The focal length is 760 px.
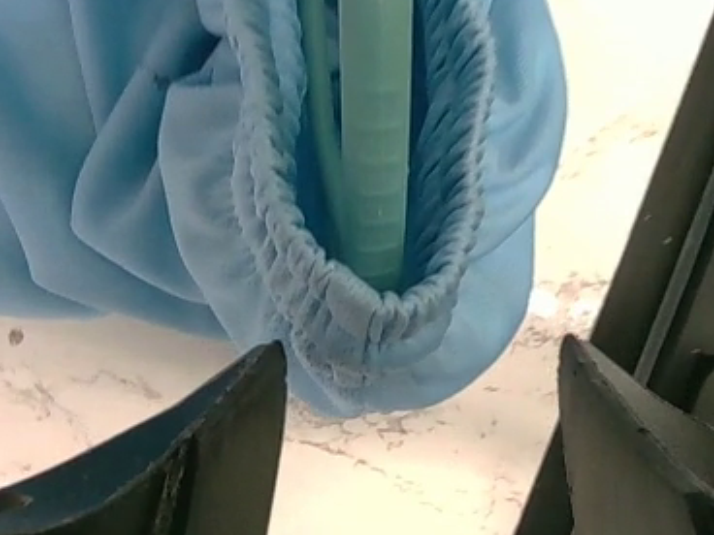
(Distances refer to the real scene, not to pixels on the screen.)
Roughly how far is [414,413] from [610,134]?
118 mm

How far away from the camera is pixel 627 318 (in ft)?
0.866

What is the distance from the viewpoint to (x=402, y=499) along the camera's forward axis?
0.276 meters

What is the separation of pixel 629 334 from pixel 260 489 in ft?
0.586

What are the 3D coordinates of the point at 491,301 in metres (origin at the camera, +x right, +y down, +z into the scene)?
(0.033, 0.008, 0.183)

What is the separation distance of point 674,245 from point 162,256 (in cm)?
17.1

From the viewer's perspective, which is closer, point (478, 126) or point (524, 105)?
point (478, 126)

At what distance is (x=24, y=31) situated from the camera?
208 mm

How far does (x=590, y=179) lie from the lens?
9.90 inches

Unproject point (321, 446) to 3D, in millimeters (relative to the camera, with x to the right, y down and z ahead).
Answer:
(-12, 63, 271)

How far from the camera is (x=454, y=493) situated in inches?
10.87

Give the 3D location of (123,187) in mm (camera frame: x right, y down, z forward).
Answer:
(-61, -21, 207)

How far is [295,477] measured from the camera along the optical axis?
274mm

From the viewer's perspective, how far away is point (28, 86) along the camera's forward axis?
0.693 ft

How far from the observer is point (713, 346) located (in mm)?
262

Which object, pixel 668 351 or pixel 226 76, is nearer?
pixel 226 76

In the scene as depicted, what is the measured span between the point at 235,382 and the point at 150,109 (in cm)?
11.2

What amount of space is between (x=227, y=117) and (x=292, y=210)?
0.212 feet

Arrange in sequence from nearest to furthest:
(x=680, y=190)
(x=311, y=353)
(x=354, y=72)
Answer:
1. (x=354, y=72)
2. (x=311, y=353)
3. (x=680, y=190)

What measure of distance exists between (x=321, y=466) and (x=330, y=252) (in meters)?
0.158

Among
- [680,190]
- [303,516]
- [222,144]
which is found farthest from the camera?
[303,516]

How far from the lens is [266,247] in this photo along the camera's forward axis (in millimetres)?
130
